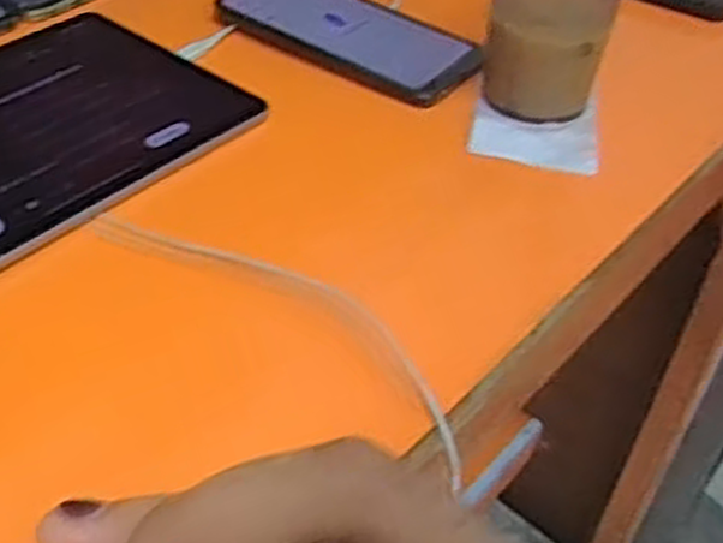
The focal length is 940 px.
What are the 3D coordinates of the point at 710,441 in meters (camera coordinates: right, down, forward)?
(0.396, 0.192, 1.157)

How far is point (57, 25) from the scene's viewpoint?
58.9cm

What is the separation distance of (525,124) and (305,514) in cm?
43.3

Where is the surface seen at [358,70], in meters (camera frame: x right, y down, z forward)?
(-0.003, -0.126, 0.579)

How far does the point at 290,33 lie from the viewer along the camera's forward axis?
59.8 cm

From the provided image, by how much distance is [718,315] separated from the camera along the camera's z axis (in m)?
0.96

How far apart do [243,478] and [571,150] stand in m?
0.42

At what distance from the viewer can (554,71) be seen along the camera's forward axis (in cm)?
53.4

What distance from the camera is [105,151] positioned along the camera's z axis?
48.3cm

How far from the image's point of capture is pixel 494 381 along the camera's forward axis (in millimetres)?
418

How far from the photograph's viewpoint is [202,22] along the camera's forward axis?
23.54 inches

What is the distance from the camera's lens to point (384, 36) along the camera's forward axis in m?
0.60

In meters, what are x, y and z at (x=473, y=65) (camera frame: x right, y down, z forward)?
(0.067, -0.128, 0.582)

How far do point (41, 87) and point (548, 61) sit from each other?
292 mm

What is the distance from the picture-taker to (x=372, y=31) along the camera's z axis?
60.0 cm
